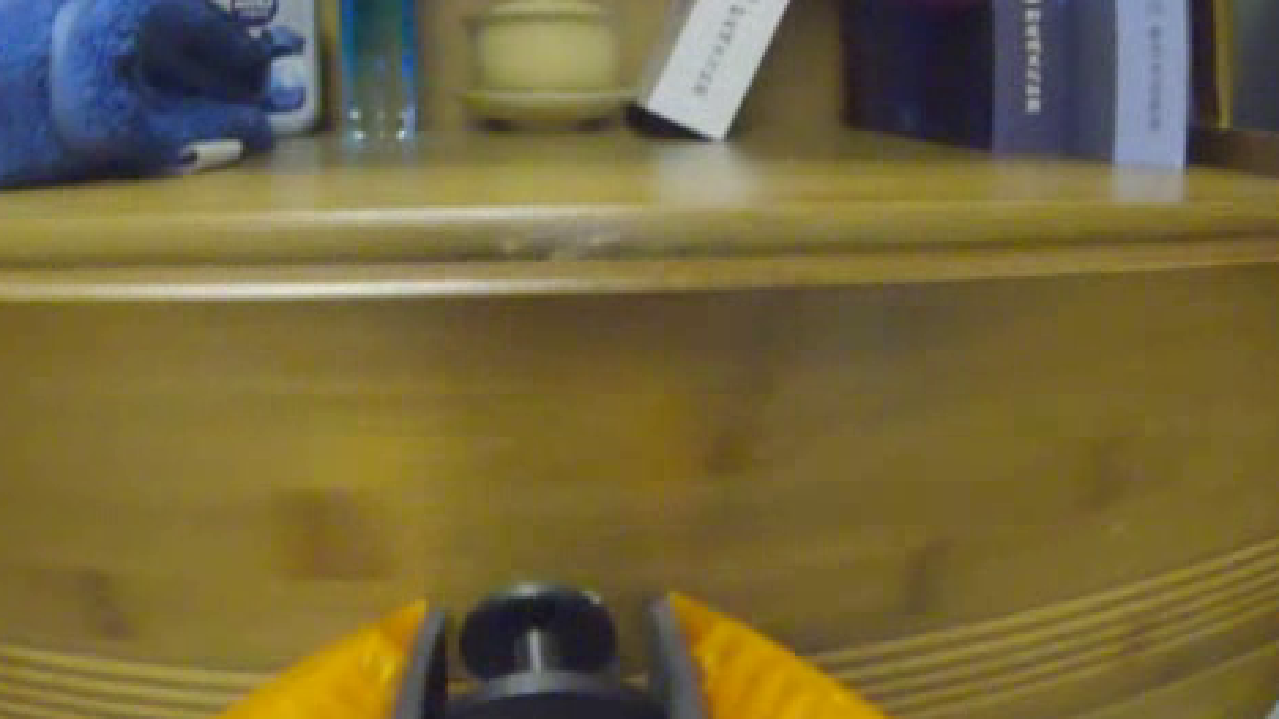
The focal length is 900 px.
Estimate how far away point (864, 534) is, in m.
0.15
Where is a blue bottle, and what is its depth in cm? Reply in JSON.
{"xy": [378, 1], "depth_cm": 38.9}
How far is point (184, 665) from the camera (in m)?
0.14
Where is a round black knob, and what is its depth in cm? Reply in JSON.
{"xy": [542, 706], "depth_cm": 10.8}
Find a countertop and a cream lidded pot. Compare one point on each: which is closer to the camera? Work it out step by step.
Countertop: at (534, 209), depth ≈ 15.4 cm
Cream lidded pot: at (542, 50), depth ≈ 37.8 cm
Depths: 15.4 < 37.8
Closer: countertop
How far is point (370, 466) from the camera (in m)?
0.14
